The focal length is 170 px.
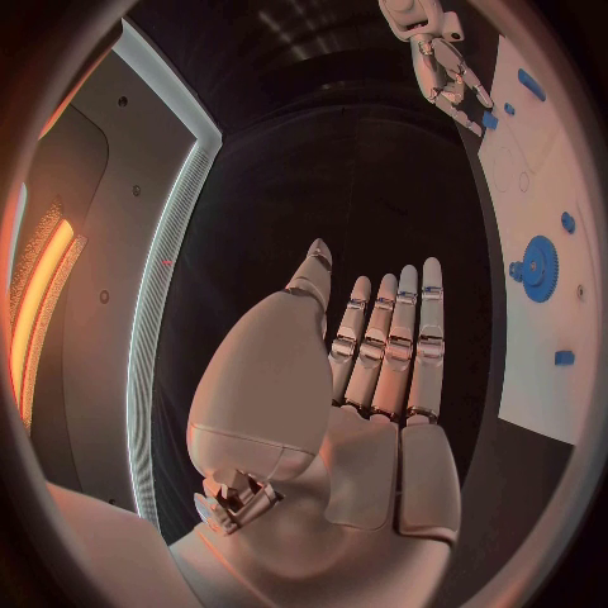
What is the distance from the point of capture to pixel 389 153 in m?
0.535

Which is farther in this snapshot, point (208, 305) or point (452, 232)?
point (208, 305)

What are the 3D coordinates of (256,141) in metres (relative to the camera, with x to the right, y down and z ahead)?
(-0.370, -0.953, 1.016)

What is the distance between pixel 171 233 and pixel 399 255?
1421 millimetres

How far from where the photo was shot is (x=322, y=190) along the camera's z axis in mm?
618

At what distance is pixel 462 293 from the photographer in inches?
14.35

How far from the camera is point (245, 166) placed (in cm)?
95.9

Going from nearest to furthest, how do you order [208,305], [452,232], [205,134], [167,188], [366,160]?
1. [452,232]
2. [366,160]
3. [208,305]
4. [167,188]
5. [205,134]

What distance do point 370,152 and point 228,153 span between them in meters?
1.254

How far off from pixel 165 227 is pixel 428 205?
1536 millimetres

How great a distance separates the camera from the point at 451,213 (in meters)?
0.406

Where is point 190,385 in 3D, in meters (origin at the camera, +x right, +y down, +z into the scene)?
(-0.547, 0.307, 0.669)

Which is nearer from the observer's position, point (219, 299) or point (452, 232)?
point (452, 232)

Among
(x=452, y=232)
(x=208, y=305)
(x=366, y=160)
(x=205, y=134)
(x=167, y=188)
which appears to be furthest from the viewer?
(x=205, y=134)

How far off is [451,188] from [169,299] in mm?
1576

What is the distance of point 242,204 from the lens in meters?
0.828

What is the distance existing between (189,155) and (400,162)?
165.5 centimetres

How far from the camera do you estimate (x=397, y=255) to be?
17.59 inches

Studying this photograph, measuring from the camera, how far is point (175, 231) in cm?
103.2

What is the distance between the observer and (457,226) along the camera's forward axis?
0.393m

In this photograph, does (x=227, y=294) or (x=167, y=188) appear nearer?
(x=227, y=294)

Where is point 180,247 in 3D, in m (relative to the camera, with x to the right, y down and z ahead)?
(-0.950, -0.340, 1.064)

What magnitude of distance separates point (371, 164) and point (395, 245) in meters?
0.311
